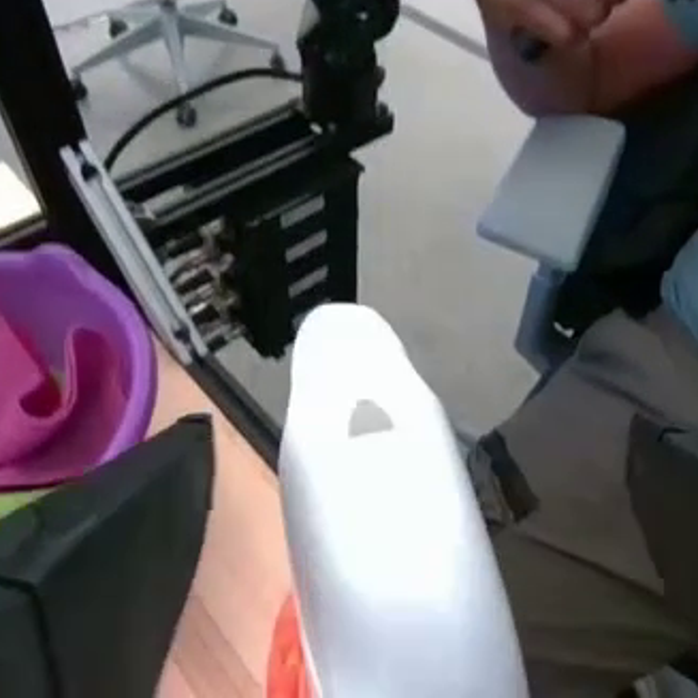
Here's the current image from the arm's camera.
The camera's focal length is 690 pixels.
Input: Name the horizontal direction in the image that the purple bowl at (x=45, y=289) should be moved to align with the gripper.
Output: right
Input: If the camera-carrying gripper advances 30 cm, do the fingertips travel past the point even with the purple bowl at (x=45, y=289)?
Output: yes
